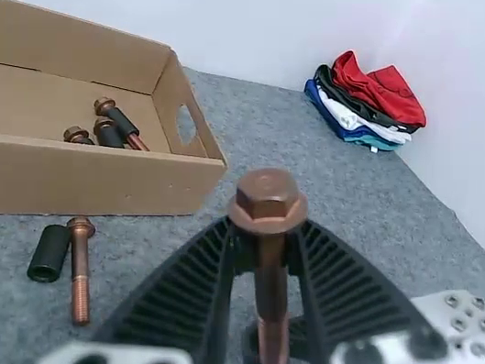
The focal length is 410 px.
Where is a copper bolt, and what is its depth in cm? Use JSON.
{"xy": [80, 226], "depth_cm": 29.1}
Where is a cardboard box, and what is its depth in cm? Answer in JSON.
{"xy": [61, 62], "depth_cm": 41.2}
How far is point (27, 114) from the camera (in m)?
0.359
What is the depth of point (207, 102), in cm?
54.6
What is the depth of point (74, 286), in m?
0.266
